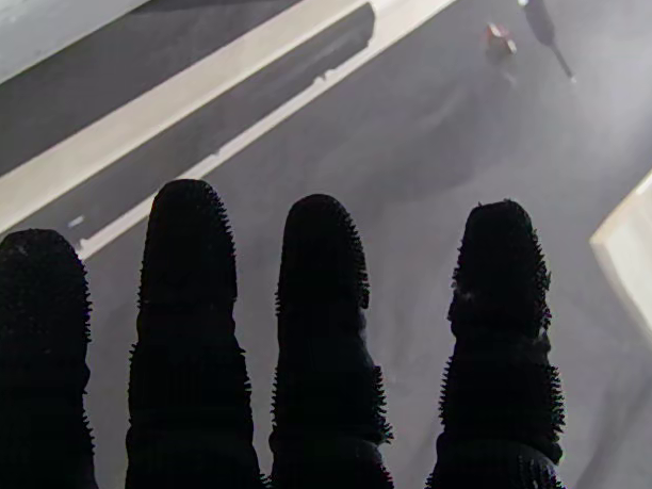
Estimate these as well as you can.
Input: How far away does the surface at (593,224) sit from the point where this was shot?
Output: approximately 91.7 cm
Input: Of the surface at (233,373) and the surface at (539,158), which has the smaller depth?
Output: the surface at (233,373)
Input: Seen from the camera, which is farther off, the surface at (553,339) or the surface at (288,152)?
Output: the surface at (553,339)
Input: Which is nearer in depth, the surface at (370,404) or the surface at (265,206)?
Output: the surface at (370,404)
